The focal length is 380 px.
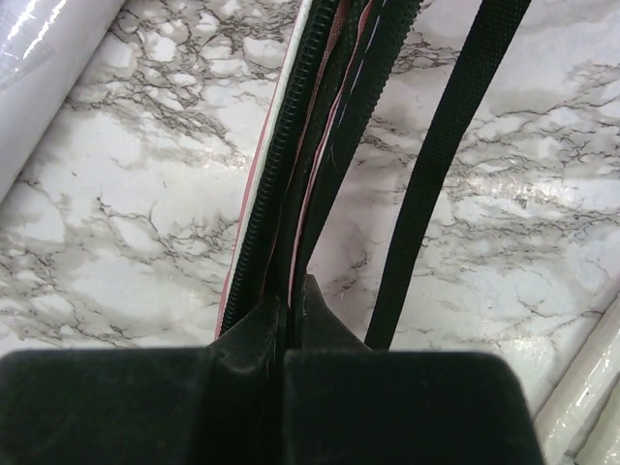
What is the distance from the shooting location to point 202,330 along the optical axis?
0.34m

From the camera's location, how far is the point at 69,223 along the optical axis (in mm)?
352

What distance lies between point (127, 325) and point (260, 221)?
0.31m

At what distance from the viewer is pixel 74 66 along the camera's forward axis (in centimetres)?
31.8

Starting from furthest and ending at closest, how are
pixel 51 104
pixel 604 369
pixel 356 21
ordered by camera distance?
pixel 51 104 → pixel 604 369 → pixel 356 21

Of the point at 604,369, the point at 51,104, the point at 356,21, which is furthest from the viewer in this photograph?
the point at 51,104

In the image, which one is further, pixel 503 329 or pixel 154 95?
pixel 154 95

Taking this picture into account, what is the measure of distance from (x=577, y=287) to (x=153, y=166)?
1.210ft

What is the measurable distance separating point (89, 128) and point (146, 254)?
12.6 cm

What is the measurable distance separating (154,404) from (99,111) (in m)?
0.38

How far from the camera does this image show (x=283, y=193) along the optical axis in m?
0.10

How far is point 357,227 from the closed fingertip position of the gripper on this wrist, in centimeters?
17.6

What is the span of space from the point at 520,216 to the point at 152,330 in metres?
0.33

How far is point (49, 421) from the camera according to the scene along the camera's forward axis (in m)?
0.03

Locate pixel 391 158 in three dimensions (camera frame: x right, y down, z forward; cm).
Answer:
(6.5, -6.2, 31.0)

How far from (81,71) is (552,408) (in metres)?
0.49

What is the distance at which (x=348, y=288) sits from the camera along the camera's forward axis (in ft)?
1.06

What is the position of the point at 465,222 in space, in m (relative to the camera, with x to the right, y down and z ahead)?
(0.123, -0.010, 0.306)

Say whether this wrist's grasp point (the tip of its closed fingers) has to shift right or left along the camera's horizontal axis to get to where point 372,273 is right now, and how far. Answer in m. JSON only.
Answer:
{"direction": "right", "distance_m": 0.056}

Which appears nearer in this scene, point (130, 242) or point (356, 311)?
point (356, 311)

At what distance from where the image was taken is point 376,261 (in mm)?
317

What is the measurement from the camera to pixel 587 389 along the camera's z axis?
0.29 metres

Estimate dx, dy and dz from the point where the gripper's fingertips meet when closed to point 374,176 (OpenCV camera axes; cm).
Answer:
(5.7, -6.7, 16.4)

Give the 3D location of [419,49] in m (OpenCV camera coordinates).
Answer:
(0.086, -0.147, 0.301)

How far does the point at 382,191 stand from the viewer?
31.3 cm

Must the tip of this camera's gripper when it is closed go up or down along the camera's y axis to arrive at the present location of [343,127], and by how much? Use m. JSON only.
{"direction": "up", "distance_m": 0.047}

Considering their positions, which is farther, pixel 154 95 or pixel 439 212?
pixel 154 95
